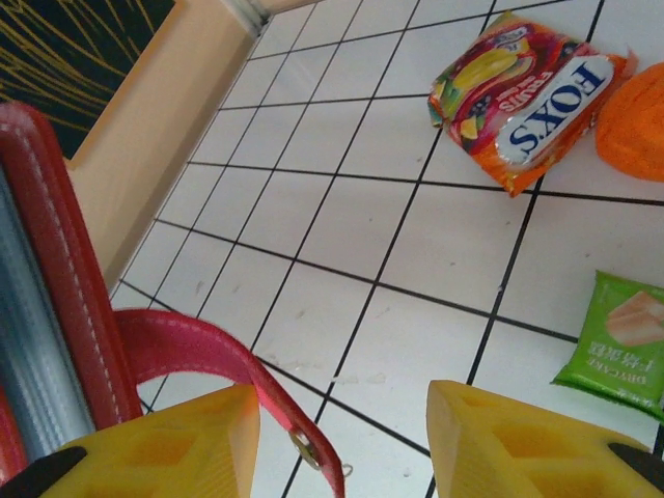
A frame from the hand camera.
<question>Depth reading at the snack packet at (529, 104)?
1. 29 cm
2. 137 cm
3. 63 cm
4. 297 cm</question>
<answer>1</answer>
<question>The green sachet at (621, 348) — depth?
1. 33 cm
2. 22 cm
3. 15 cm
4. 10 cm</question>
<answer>2</answer>
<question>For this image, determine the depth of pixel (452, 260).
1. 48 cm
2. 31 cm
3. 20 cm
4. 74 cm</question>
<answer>2</answer>
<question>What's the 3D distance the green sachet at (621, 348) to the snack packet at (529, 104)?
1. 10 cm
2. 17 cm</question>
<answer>2</answer>
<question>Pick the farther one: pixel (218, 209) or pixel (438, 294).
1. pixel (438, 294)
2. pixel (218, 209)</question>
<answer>2</answer>
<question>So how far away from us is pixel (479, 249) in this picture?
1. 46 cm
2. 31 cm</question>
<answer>2</answer>
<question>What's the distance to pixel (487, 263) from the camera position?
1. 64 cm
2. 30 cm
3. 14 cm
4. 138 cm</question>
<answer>2</answer>
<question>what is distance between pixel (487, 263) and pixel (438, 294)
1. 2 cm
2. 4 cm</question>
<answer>2</answer>
